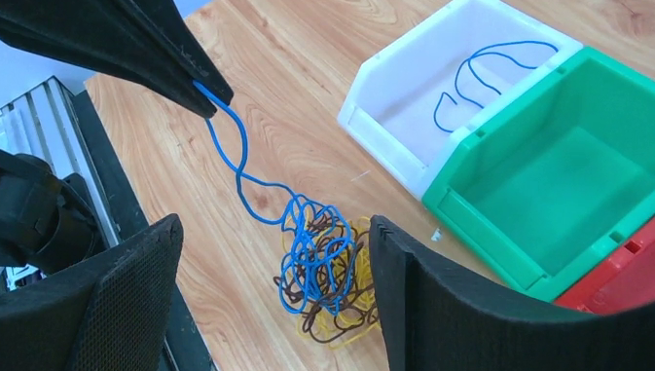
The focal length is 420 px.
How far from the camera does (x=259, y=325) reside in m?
0.374

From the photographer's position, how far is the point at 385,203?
410 mm

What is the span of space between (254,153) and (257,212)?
0.074 meters

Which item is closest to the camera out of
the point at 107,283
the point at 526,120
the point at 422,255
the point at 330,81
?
the point at 107,283

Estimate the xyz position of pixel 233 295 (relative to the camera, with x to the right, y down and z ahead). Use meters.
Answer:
(-0.089, 0.103, 0.390)

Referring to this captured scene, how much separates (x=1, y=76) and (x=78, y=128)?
14.1cm

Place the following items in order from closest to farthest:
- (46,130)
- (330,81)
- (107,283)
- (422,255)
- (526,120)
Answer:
(107,283) < (422,255) < (526,120) < (330,81) < (46,130)

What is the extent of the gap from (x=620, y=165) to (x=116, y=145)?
0.538 m

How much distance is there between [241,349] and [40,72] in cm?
51.8

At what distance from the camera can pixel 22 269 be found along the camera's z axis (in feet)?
1.436

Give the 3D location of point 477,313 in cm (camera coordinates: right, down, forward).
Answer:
(2.3, 2.0, 6.7)

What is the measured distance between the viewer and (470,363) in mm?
67

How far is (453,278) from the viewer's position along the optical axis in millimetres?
91

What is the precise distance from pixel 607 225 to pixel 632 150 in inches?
2.82

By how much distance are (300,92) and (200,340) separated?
0.289 metres

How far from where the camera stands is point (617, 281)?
0.343 metres

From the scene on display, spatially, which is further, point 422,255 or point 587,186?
point 587,186

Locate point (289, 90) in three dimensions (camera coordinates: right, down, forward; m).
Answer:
(-0.046, -0.115, 0.498)

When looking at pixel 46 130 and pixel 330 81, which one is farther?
pixel 46 130

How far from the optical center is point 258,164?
1.495 feet

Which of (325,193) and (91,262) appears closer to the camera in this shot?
(91,262)

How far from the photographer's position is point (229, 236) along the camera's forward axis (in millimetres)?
421

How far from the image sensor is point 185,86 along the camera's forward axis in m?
0.135
